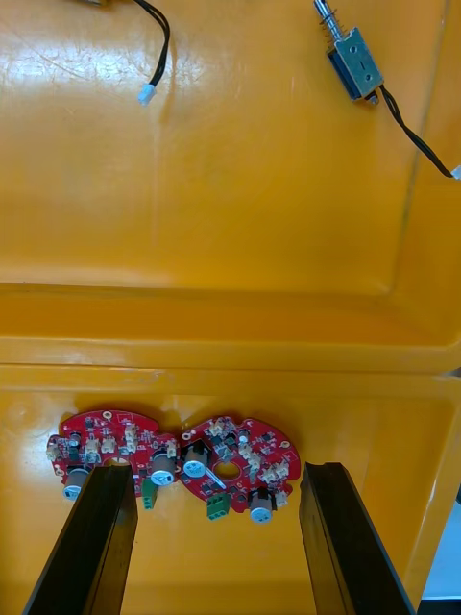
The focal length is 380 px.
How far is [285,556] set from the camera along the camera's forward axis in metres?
0.32

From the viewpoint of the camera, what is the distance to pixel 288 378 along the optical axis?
0.19m

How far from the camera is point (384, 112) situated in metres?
0.21

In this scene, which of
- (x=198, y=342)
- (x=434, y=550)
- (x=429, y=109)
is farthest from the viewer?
(x=434, y=550)

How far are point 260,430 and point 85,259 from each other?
0.524 ft

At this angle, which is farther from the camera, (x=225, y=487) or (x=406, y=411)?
(x=225, y=487)

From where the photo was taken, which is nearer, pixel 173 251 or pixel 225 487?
pixel 173 251

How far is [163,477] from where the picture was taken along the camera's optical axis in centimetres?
25.3

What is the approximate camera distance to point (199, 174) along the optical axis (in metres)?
0.22

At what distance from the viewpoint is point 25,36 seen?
0.625 feet

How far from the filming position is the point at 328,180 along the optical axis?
22.0 cm

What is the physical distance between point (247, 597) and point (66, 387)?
0.28 metres

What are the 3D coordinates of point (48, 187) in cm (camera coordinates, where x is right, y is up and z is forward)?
(-9.9, 6.3, 21.5)

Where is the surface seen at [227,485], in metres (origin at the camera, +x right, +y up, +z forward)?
(0.004, -0.141, 0.282)

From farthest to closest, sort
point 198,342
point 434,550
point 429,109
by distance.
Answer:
1. point 434,550
2. point 429,109
3. point 198,342

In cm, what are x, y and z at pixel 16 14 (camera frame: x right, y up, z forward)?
(-10.3, 14.2, 18.7)

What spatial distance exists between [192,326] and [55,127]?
5.23 inches

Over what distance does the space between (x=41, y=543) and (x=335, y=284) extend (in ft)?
1.01

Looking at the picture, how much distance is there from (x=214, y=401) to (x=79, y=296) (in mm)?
115

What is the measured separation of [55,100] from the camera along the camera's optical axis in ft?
0.66

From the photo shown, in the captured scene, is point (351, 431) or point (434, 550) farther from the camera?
point (351, 431)

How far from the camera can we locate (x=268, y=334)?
188 mm

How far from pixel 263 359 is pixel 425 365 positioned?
8.3 cm
